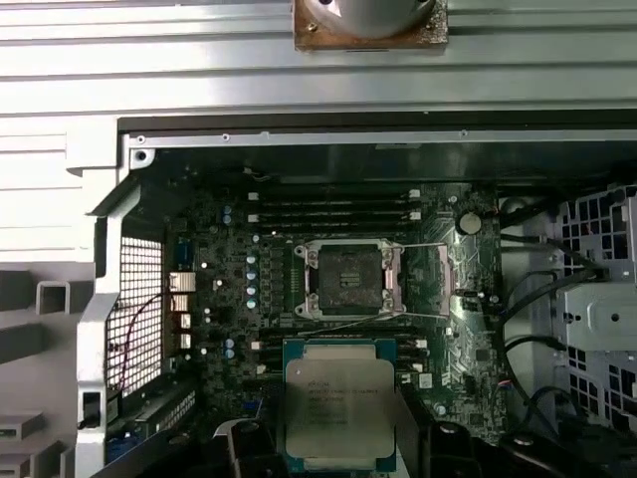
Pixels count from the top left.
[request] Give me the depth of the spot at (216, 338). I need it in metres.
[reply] Looks like 0.366 metres.
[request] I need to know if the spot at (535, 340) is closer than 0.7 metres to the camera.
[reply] Yes
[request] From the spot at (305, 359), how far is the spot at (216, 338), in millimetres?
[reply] Roughly 234 millimetres.
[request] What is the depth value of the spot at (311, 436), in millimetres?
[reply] Depth: 152 millimetres.
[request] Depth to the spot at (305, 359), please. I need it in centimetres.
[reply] About 15.4 centimetres from the camera.
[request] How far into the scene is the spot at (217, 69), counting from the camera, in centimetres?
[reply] Close to 40.7 centimetres.
